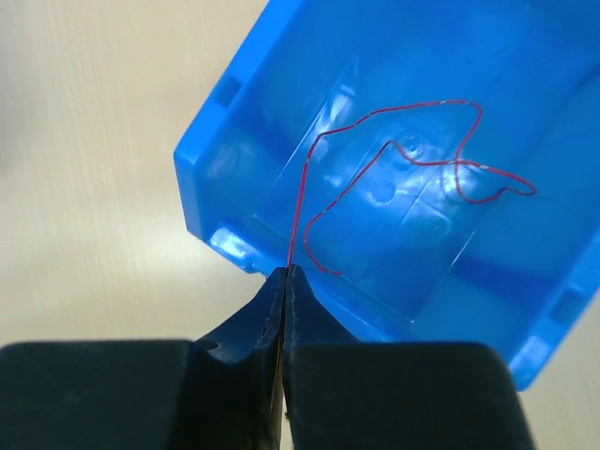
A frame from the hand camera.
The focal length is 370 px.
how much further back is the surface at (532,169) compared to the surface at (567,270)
The gap is 8.1 centimeters.

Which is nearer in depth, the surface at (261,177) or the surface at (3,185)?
The nearer one is the surface at (261,177).

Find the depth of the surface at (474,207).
It's 22.7 centimeters away.

